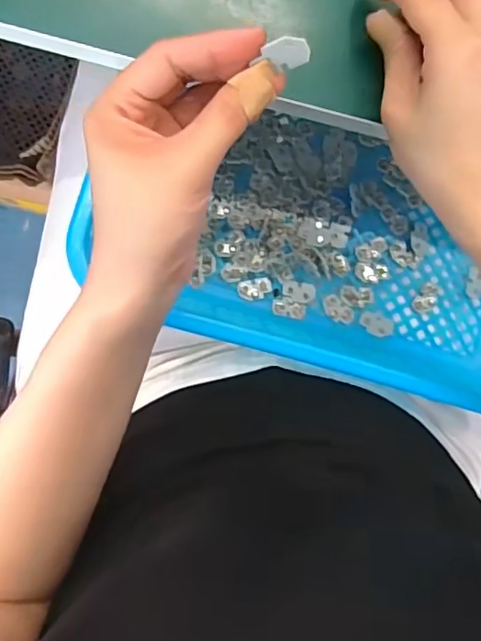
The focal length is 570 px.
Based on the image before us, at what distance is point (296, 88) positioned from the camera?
310 mm

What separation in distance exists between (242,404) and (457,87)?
0.228m

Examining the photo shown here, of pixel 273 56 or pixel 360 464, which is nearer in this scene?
pixel 273 56

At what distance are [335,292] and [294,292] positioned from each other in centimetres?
3.3

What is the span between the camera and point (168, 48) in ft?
0.748

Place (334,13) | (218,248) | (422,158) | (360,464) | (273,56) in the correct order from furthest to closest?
(218,248) > (360,464) > (334,13) > (422,158) > (273,56)

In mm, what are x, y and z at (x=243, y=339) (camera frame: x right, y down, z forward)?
(2, 11, 374)

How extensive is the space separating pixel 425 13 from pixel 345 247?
0.215 m

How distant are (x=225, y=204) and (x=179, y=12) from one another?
0.163 metres

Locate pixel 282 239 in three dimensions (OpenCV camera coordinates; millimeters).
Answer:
(33, -64, 435)

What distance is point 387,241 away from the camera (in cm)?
44.6

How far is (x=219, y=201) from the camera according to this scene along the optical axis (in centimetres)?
43.5

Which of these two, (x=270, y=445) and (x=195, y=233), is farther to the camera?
(x=270, y=445)

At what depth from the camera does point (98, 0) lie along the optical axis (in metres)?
0.289

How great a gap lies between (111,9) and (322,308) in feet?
0.850

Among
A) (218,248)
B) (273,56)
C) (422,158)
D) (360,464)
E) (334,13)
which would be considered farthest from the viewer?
(218,248)

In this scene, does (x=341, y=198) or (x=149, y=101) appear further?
(x=341, y=198)

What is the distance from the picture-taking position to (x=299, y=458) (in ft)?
1.142

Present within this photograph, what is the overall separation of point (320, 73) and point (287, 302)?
18.2 cm

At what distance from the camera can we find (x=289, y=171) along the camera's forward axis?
434 mm

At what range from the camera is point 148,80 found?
0.234 metres

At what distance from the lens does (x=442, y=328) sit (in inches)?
17.95

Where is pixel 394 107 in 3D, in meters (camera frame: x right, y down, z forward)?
(0.078, -0.108, 0.274)
